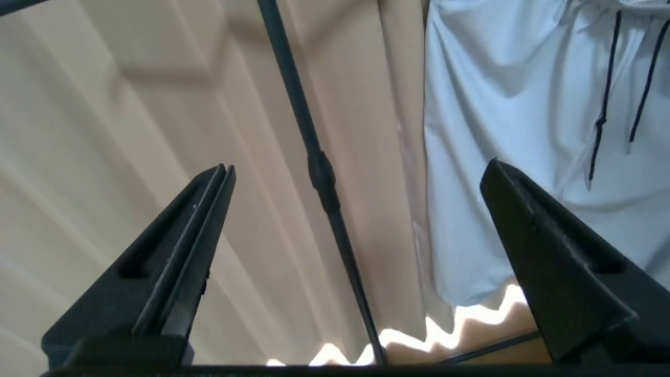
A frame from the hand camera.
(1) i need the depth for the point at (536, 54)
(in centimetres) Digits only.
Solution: 53
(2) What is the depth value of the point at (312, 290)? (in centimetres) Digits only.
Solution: 95
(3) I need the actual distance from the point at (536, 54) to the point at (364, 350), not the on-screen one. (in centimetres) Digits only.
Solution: 95
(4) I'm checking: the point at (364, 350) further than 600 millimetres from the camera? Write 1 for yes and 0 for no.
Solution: 1
